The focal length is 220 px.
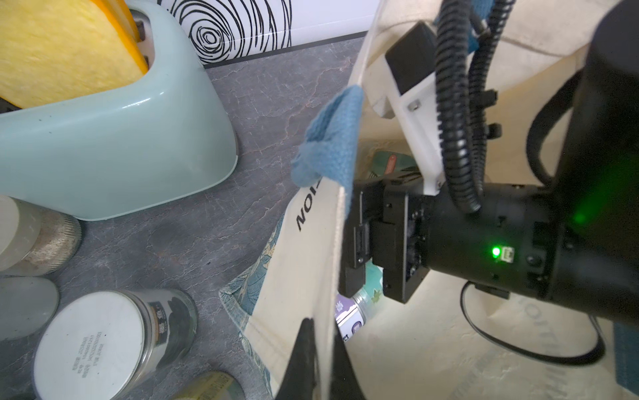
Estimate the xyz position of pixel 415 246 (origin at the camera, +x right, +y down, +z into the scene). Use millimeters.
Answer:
(57, 24, 131)

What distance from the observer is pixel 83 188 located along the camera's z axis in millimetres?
233

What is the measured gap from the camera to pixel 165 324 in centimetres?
22.0

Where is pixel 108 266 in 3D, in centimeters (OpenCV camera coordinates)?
(-27.5, 7.9, 29.4)

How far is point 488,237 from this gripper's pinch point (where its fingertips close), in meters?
0.094

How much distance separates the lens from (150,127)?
7.83 inches

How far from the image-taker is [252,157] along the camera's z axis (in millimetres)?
346

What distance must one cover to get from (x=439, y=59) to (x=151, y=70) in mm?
215

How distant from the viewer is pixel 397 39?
132 millimetres

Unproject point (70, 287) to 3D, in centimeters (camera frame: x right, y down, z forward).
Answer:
(-31.5, 10.1, 28.6)

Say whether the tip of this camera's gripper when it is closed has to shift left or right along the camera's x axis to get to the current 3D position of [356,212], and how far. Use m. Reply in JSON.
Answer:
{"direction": "right", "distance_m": 0.021}

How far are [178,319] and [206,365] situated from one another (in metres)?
0.071

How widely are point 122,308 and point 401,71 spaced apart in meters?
0.272

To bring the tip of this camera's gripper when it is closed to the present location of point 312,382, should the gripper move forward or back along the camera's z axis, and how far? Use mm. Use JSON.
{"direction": "back", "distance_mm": 31}

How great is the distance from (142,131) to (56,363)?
0.188m

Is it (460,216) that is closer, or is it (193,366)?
(460,216)

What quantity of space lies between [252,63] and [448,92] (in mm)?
407

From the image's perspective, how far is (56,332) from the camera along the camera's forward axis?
0.185 meters

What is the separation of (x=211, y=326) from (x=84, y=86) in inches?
10.18

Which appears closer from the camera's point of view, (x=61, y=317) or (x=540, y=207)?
(x=540, y=207)

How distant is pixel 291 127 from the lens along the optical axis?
1.196 ft

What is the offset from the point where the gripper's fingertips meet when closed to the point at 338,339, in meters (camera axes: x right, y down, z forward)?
(0.007, -0.006, -0.017)

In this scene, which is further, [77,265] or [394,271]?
[77,265]

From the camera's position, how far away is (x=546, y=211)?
10.2 centimetres

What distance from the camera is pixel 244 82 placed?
15.24 inches

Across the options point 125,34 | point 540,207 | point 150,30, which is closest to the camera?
point 540,207

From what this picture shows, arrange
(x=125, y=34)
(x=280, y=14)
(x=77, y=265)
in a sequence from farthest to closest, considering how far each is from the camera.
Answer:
1. (x=280, y=14)
2. (x=77, y=265)
3. (x=125, y=34)
